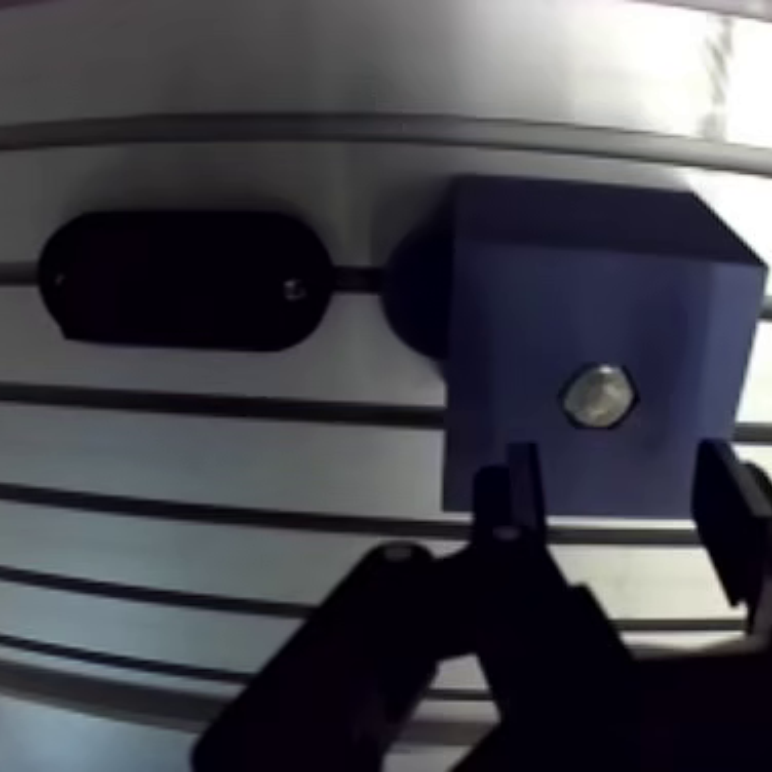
Prompt: Would the claim that the black holder at pixel (187,280) is larger than the bolt at pixel (598,393) be incorrect for the real objects?
1: no
2: yes
Response: 1

Prompt: Moving the blue block at pixel (541,265) away from the photo's centre by pushing: which side is the pusher on, left or right?
1: left
2: right
Response: 1

Prompt: If a lid made to fit the bolt at pixel (598,393) were put over the black holder at pixel (187,280), would it be too small?
1: yes
2: no
Response: 1

Prompt: Which way should the camera pan to push the blue block at pixel (541,265) out of the frame as quickly as possible: left or right?
1: left
2: right
Response: 1

Prompt: If the camera had to face away from the bolt at pixel (598,393), which way would it rotate, left or right?
1: right
2: left
Response: 2

